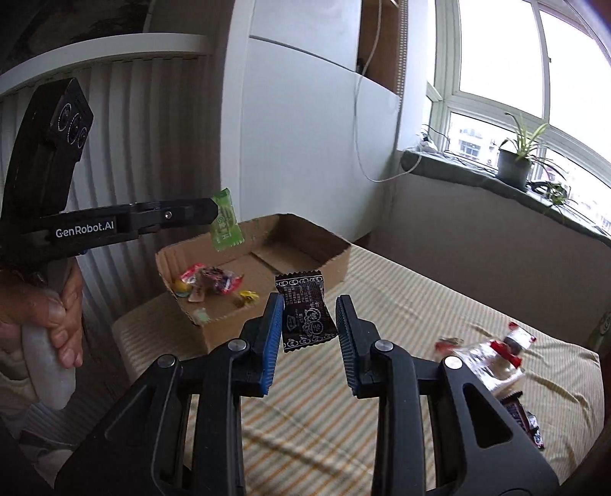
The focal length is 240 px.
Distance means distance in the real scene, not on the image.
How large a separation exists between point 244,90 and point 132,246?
360mm

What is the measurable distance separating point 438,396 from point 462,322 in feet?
1.075

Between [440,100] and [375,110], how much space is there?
0.944 m

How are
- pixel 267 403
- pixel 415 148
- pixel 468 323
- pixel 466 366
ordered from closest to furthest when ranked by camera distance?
pixel 466 366
pixel 267 403
pixel 468 323
pixel 415 148

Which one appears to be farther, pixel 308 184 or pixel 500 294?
pixel 500 294

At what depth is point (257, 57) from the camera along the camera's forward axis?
284mm

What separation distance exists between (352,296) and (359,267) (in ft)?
0.266

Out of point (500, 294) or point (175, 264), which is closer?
point (175, 264)

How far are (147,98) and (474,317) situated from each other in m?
0.679

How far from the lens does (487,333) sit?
270 mm

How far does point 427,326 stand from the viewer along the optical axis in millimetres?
296

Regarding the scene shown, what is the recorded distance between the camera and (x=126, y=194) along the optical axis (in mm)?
336

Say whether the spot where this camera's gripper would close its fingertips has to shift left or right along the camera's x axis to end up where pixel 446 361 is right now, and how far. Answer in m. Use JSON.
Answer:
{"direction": "right", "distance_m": 0.047}

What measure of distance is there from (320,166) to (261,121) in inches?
7.77

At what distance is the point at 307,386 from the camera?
21.2cm

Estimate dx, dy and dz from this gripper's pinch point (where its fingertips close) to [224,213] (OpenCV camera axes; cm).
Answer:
(-6.4, -5.7, 4.3)

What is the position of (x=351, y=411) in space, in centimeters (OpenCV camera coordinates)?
(4.5, 17.0, 18.7)

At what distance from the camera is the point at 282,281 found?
130mm

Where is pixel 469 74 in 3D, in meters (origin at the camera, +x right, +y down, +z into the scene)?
(1.023, -1.045, 0.924)

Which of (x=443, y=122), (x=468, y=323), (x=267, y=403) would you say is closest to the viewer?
(x=267, y=403)

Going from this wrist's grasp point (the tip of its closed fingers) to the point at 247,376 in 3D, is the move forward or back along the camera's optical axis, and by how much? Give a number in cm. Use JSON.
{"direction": "back", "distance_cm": 6.3}

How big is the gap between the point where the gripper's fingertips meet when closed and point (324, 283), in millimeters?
206

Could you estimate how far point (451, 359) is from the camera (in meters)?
0.064

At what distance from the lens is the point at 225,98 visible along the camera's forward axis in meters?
0.279

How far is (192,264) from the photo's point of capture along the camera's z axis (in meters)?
0.341

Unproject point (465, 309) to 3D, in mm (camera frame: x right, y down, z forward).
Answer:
(271, 117, 323)

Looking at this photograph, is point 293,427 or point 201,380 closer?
point 201,380
